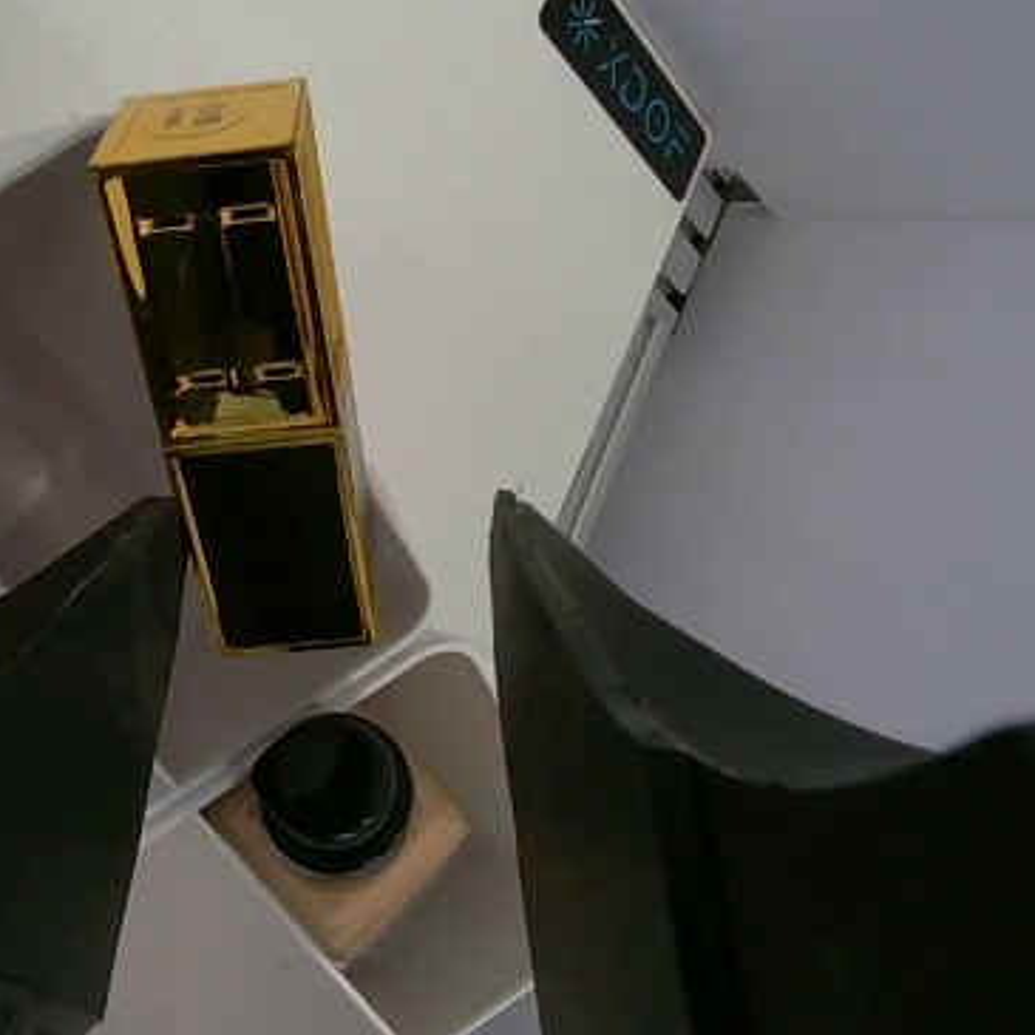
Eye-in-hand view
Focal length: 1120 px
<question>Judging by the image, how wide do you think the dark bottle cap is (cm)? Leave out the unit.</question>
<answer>2.1</answer>
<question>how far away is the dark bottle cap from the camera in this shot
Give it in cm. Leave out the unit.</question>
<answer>15.2</answer>
